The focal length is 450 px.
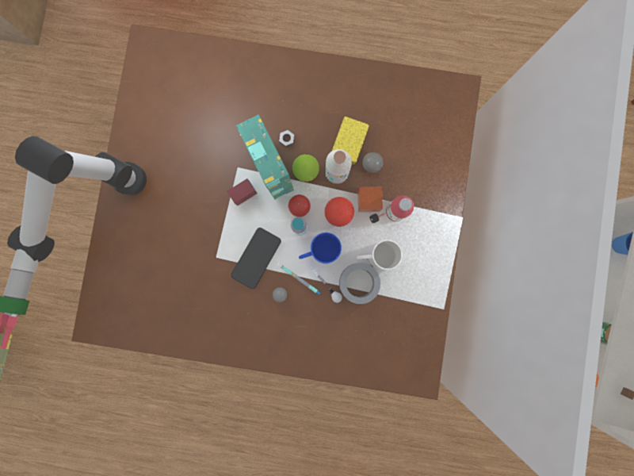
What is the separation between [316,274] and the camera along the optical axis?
1241mm

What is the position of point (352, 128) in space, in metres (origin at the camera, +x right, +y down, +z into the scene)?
(0.097, -0.302, 1.239)

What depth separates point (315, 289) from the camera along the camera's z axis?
1.239 meters

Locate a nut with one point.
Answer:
(284, 135)

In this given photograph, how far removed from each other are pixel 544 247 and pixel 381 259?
42.9 centimetres

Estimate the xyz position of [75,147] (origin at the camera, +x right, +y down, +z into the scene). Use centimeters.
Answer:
(-119.6, -45.0, 223.5)

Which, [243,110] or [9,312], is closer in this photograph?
[9,312]

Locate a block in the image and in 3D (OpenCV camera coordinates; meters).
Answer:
(370, 199), at (0.143, -0.103, 1.202)

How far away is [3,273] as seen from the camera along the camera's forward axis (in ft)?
7.206

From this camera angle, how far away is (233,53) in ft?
4.253

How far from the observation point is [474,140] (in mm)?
1552

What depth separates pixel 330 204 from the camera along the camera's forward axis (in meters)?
1.197

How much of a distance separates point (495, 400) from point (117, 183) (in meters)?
1.062

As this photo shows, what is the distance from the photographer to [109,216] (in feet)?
4.159

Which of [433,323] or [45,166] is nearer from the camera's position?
[45,166]

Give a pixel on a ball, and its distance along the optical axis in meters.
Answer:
(280, 294), 1.210 meters

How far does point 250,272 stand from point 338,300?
252 mm

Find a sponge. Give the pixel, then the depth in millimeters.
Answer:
(351, 137), 1237 millimeters

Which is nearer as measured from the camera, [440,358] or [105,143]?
[440,358]

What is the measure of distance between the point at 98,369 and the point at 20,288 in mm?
1230

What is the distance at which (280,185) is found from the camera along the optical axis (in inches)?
43.96
